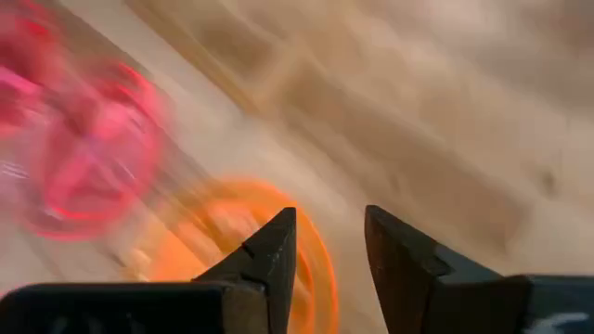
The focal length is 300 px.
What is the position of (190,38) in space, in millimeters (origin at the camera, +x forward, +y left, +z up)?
(258, 96, 112)

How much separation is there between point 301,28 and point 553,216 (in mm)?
210

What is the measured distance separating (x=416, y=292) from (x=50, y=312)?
2.53 inches

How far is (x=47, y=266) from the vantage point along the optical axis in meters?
0.245

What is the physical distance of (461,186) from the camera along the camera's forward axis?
18.5 cm

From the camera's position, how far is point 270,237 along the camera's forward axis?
0.079m

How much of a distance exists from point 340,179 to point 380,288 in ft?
0.392

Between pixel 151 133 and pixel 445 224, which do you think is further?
pixel 151 133

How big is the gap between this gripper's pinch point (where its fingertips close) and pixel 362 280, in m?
0.098

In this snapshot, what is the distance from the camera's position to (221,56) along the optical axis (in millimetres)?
247

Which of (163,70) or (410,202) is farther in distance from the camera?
(163,70)

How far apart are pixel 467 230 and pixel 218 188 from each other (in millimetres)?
168

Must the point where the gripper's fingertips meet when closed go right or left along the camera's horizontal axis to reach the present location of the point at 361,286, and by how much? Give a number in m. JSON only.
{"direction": "right", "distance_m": 0.027}

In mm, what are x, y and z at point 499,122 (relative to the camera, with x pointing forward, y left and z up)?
(188, -124, 28)

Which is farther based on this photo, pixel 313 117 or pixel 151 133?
pixel 151 133

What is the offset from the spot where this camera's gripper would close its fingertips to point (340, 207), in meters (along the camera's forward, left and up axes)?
(0.091, -0.015, -0.008)

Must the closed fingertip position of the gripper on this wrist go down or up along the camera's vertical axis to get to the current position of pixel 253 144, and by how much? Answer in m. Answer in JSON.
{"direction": "up", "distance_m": 0.036}

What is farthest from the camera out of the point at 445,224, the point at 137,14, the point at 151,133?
the point at 137,14

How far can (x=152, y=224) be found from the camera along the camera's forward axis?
231mm

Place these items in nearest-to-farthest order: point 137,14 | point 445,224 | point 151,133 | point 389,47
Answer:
point 445,224
point 389,47
point 151,133
point 137,14

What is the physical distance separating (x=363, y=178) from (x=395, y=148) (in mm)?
29

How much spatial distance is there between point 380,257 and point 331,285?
0.116 m

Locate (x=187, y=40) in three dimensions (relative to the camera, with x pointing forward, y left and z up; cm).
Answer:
(25.8, 9.8, 11.0)

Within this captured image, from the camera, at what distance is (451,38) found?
206mm

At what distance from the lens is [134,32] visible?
0.275 metres

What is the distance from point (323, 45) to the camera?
228mm

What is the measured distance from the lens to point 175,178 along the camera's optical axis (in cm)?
23.4
